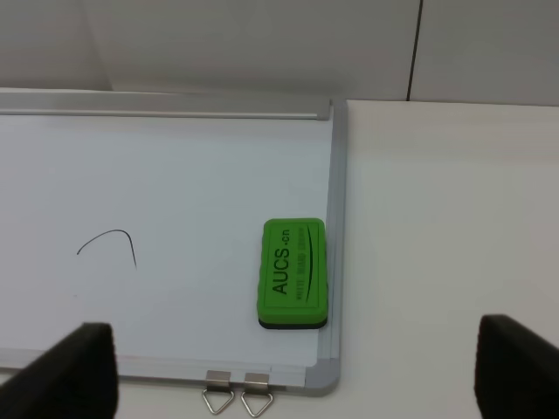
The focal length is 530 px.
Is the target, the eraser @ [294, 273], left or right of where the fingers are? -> Right
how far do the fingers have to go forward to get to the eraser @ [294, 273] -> 30.8 centimeters
